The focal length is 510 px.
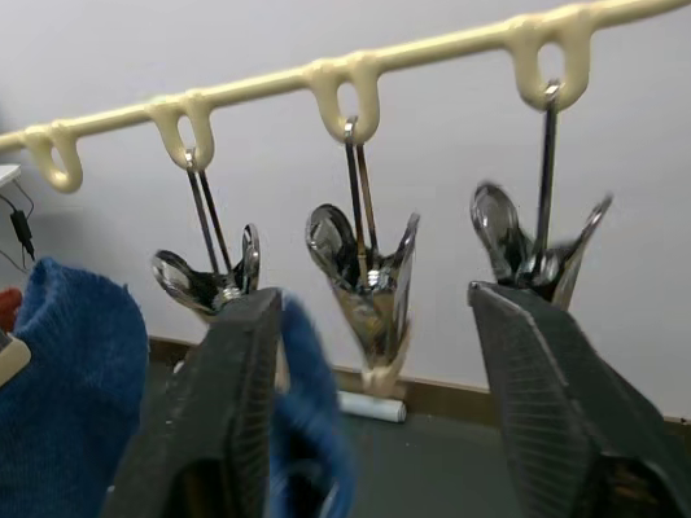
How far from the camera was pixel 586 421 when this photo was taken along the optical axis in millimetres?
64

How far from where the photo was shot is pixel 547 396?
71 millimetres

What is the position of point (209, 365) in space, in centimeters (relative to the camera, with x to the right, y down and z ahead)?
(-1.9, 1.5, 7.3)

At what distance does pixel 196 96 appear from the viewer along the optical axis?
205mm

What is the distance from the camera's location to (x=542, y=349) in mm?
74

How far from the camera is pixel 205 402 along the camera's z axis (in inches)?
2.63

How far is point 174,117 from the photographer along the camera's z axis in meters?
0.207

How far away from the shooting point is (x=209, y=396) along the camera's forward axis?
6.8cm

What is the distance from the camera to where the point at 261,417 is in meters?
0.077

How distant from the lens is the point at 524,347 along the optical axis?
80mm

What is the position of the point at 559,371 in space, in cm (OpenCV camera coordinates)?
(2.9, 1.5, 7.0)

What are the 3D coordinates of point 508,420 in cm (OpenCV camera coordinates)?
(2.7, 2.7, 8.4)
